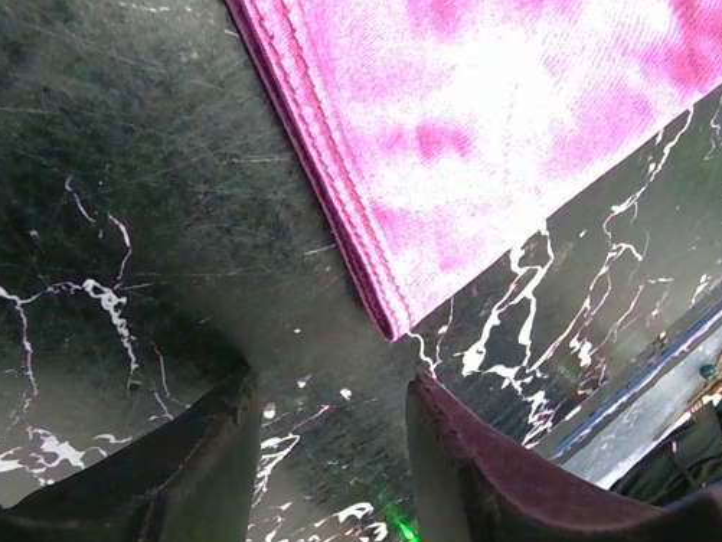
The surface at [431, 512] is it farther from camera than the surface at [149, 493]?
Answer: Yes.
How much further away from here is the surface at [409, 500] than the surface at [18, 5]?
Answer: 23.1 centimetres.
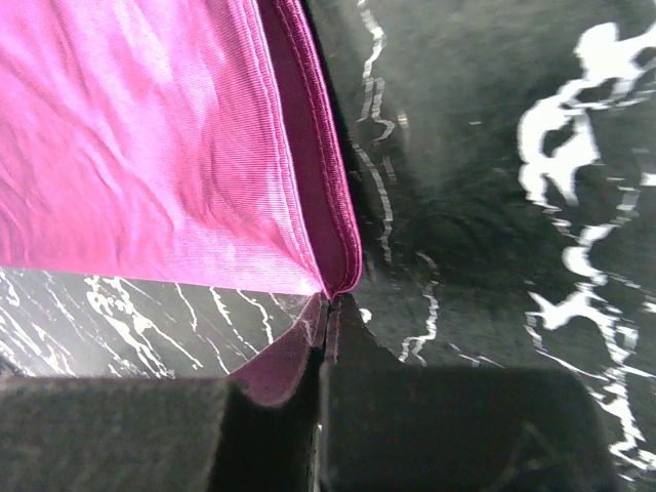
The surface at [324, 174] is it farther from camera than the surface at [44, 146]?
Answer: No.
